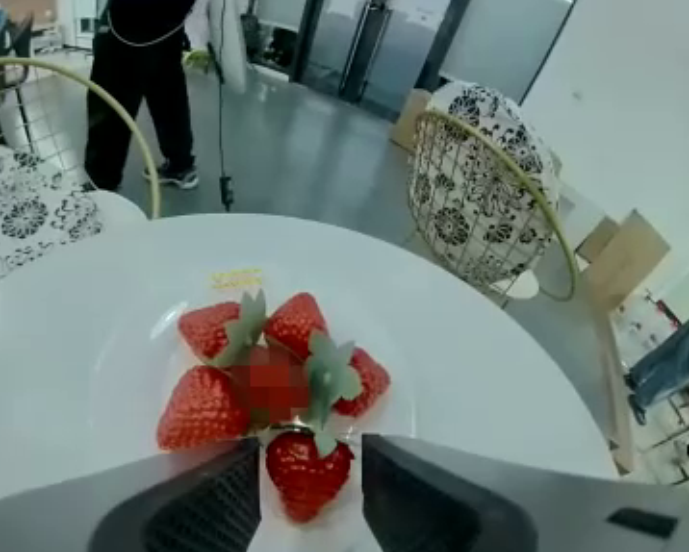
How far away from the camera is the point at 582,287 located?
2308 mm

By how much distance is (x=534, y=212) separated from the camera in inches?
16.98

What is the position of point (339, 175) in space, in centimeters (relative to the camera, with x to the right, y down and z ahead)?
(-2.7, -70.6, 200.7)

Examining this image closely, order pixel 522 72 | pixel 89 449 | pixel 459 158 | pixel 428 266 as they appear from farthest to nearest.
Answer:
1. pixel 522 72
2. pixel 459 158
3. pixel 428 266
4. pixel 89 449

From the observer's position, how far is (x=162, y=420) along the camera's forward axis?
0.09 meters

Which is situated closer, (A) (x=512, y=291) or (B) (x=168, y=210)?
(A) (x=512, y=291)

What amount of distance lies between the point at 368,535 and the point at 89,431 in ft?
0.42

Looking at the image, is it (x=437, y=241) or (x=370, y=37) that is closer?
(x=437, y=241)

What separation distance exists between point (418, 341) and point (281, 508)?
12.9cm

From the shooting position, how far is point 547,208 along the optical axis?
1.330ft

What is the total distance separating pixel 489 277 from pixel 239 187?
1.46 metres

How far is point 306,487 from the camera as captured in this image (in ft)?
0.28

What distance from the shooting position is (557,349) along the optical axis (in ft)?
5.29

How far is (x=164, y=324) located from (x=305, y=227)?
5.13 inches

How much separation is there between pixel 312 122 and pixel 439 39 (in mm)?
1585

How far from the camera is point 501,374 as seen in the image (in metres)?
0.19

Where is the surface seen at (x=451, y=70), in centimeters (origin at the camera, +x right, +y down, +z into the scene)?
(112.2, -210.4, 261.5)

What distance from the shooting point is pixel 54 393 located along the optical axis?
3.48 inches

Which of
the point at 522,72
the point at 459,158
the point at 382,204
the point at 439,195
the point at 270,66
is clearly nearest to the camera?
the point at 459,158

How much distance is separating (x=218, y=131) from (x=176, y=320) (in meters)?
2.31

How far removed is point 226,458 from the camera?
0.216 feet

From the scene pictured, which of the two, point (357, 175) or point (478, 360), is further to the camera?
point (357, 175)

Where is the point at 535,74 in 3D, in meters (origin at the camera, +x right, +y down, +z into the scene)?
(1.859, -1.939, 2.272)
